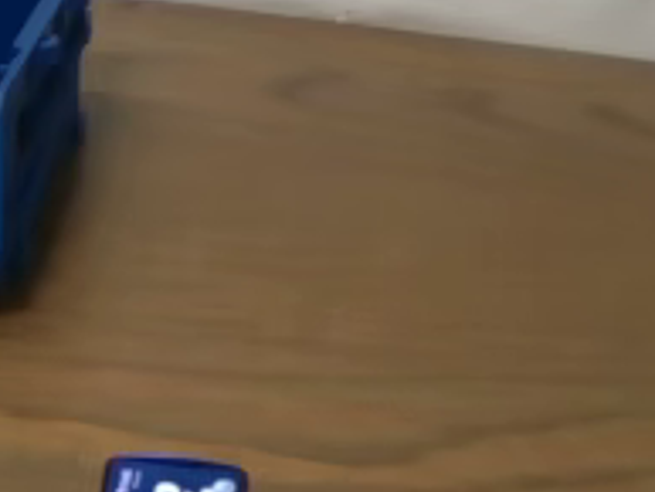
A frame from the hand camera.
**Question:** Say the depth of the surface at (188, 303). Measure in cm.
**Answer:** roughly 39.8 cm

**Question:** Camera-to-surface at (201, 279) range, in cm?
**Answer:** roughly 41.0 cm

**Question:** Find the depth of the surface at (327, 25). Measure in cm.
**Answer:** roughly 60.8 cm

**Question:** Who is nearer to the camera, the surface at (364, 110) or the surface at (198, 395)?
**Answer:** the surface at (198, 395)

**Question:** How much extra depth does the surface at (541, 100) have over the surface at (242, 425), in cm?
**Answer:** roughly 21.5 cm

